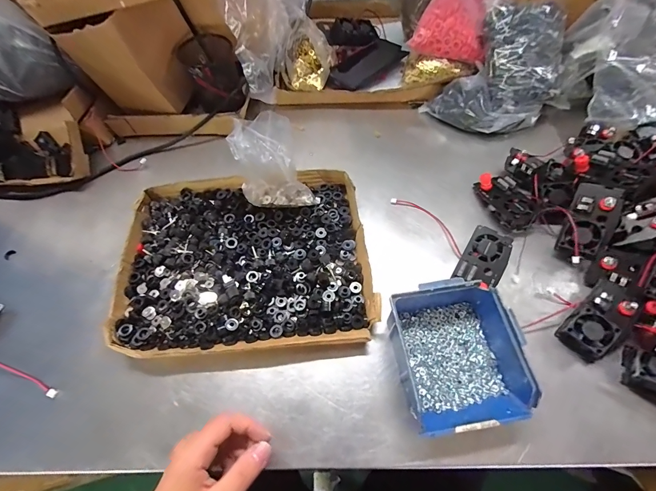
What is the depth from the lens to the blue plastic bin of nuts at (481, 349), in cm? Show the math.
Opposite edges: (442, 281), (481, 429)
Actual size across the line of sight: about 16.8 cm
Size in pixels = sqrt((481 - 442)^2 + (429 - 281)^2) = 153 px
Focal length: about 320 px
Distance = focal length * actual size / size in pixels = 320 * 16.8 / 153 = 35.1 cm
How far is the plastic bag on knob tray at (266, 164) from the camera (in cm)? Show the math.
Opposite edges: (261, 111), (297, 206)
Actual size across the line of sight: about 13.4 cm
Size in pixels = sqrt((297 - 261)^2 + (206 - 111)^2) = 102 px
Distance = focal length * actual size / size in pixels = 320 * 13.4 / 102 = 42.0 cm
